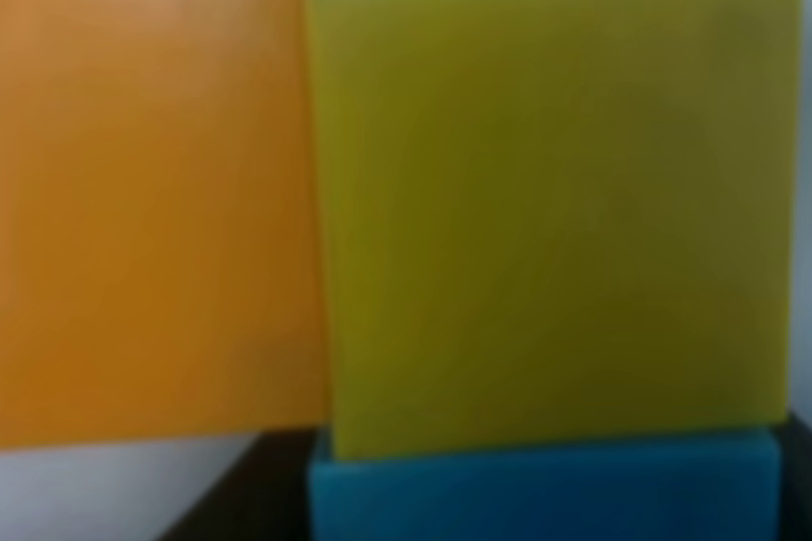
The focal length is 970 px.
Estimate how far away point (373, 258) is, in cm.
8.7
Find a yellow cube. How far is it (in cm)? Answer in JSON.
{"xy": [554, 158], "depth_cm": 8.7}
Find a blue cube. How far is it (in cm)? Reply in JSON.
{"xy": [693, 495], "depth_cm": 9.4}
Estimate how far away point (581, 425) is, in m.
0.092
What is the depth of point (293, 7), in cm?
8.7
